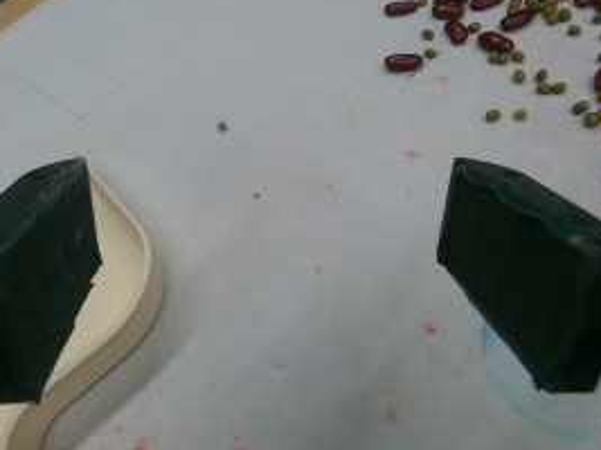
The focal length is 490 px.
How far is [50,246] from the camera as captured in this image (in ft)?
0.27

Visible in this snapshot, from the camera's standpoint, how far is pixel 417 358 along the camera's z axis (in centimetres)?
15.3

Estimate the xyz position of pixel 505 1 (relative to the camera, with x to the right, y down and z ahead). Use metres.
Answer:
(0.095, -0.105, 0.239)

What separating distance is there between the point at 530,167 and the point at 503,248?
4.07 inches

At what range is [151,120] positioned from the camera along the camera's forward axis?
0.24 metres

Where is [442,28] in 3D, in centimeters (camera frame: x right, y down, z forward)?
(6.6, -9.3, 23.8)

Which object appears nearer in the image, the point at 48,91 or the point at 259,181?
the point at 259,181

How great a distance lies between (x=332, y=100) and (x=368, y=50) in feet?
0.12

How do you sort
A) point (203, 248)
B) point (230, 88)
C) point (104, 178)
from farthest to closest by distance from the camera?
point (230, 88) → point (104, 178) → point (203, 248)

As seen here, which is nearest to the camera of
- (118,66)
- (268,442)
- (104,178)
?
(268,442)

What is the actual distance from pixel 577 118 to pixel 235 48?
6.46 inches

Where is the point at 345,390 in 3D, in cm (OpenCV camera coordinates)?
(1.3, 5.0, 15.0)

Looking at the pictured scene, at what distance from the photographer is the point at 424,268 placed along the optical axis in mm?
169

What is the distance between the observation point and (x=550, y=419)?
0.453ft

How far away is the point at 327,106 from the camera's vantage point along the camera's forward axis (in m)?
0.22

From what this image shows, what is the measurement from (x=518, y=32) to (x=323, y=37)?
0.09 metres

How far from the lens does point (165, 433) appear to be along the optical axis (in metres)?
0.15

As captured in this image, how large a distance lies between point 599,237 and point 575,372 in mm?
23

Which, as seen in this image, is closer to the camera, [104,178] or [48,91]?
[104,178]

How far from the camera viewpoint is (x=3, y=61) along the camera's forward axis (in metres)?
0.31

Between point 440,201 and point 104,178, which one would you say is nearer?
point 440,201

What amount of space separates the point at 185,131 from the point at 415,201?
0.11 metres

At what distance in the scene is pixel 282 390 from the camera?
153mm
